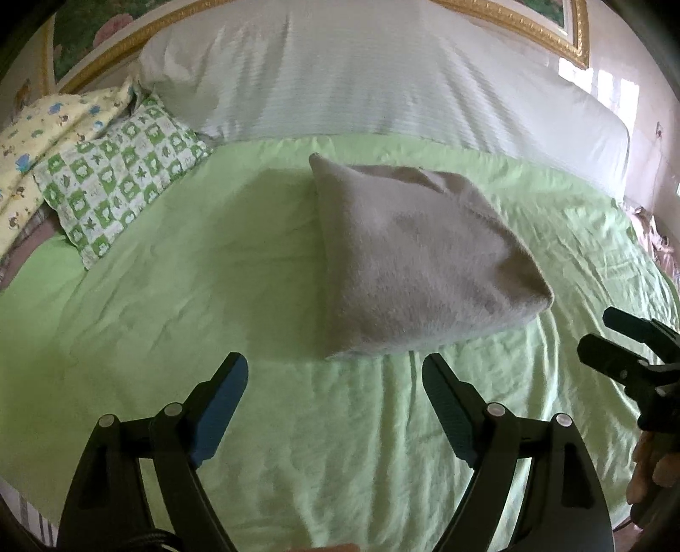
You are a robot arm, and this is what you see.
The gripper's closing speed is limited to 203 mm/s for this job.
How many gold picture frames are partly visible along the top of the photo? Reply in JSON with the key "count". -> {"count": 2}
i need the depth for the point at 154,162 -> 37.1 cm
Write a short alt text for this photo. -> A folded grey-brown fabric item lies on a bed with a green sheet, with black gripper jaws in the foreground.
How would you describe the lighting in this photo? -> The lighting is soft and fairly even, with a bright reflection on the wall at the upper right.
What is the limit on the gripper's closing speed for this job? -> The gripper's closing speed is limited to 203 mm/s.
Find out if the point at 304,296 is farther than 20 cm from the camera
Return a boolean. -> true
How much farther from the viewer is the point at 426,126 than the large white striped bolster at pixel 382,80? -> 6.8 cm
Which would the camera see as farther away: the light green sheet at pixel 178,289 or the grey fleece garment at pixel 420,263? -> the light green sheet
